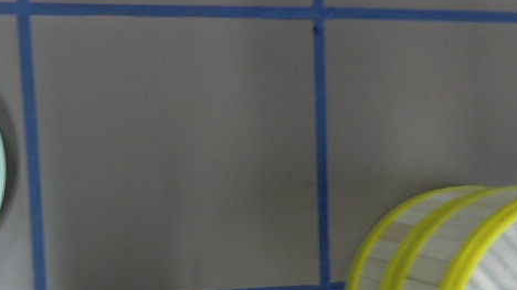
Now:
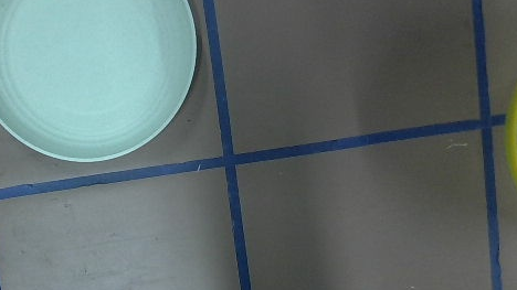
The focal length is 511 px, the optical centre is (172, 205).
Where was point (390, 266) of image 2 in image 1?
out of view
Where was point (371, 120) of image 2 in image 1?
[206, 277]
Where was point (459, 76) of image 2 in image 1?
[301, 237]
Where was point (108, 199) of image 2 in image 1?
out of view
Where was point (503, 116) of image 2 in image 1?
[342, 284]
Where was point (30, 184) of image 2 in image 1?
out of view
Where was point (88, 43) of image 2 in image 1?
out of view
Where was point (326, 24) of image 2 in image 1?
[164, 168]
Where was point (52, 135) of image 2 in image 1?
out of view
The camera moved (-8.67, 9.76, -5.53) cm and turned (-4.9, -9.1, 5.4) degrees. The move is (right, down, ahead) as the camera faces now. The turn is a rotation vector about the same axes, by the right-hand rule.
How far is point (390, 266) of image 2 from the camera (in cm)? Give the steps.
Same point in image 1: out of view, so can't triangulate
Estimated depth ≈ 49.5 cm
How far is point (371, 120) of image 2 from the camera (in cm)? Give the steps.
Same point in image 1: (206, 277)
Lens distortion: small
Corrected for the turn = (206, 277) rotated by (4.9, 9.1, -5.4) degrees = (293, 227)
Disparity in y = 227 - 120 = 107 px
Pixels from centre = 227 - 205 = 22 px
Depth = (focal length × move down - pixels from centre × move ahead) / disparity = (511 × 9.76 - 22 × (-5.53)) / 107 = (4987.36 - (-121.66)) / 107 = 5109.02 / 107 = 47.7 cm
